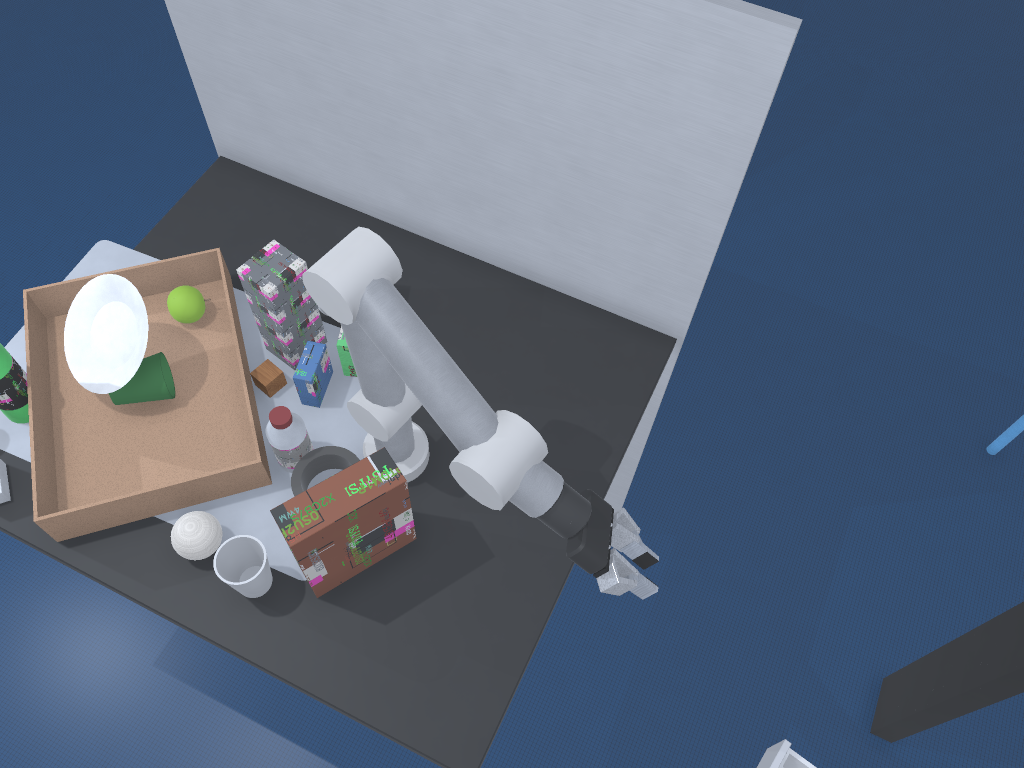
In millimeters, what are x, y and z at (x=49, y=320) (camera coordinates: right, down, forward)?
(-748, -103, 1390)

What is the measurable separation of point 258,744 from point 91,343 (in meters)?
1.04

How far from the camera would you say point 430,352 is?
35.77 inches

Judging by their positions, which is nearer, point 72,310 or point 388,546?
point 388,546

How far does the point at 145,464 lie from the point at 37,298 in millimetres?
336

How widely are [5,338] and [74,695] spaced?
1.05m

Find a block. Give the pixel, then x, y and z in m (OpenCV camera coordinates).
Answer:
(268, 378), at (-0.371, -0.008, 1.312)

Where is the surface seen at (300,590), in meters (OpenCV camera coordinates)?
(-0.290, 0.284, 1.181)

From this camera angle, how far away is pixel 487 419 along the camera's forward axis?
0.91 metres

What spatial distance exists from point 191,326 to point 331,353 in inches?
9.23

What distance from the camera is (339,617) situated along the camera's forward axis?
1.16 m

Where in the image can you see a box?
(281, 302)

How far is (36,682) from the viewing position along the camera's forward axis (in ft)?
6.36

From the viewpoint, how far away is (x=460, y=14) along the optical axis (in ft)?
3.61

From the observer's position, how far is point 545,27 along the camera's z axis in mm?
1057

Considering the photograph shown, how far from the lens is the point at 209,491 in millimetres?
1220

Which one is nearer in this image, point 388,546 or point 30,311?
point 388,546

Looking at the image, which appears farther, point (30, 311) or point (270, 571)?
point (30, 311)

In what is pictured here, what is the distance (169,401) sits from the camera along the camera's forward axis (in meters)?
1.32
